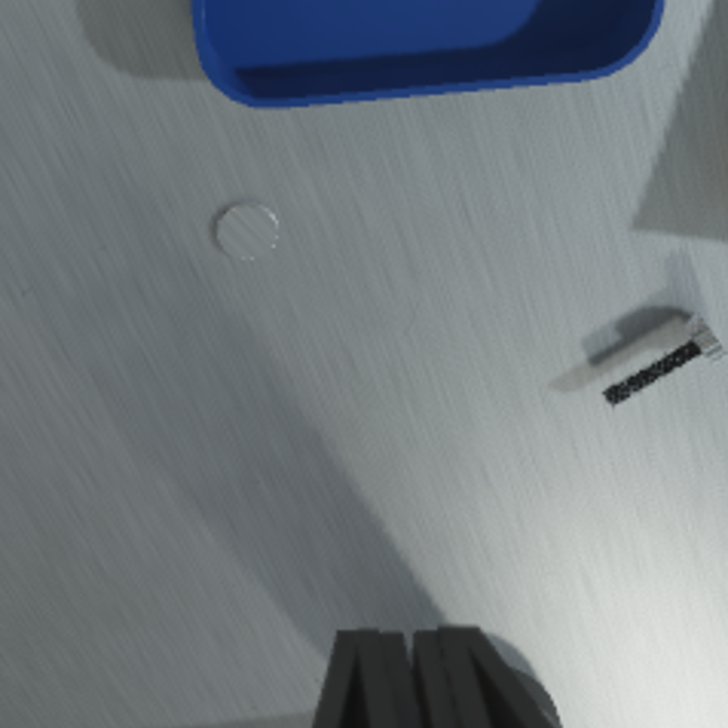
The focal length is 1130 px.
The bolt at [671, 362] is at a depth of 41.8 cm.
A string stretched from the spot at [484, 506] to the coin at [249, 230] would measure 15.5 cm.
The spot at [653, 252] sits 40.6 cm from the camera.
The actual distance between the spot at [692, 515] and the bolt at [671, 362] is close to 8.6 cm.
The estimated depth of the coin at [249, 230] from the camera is 38.0 cm.
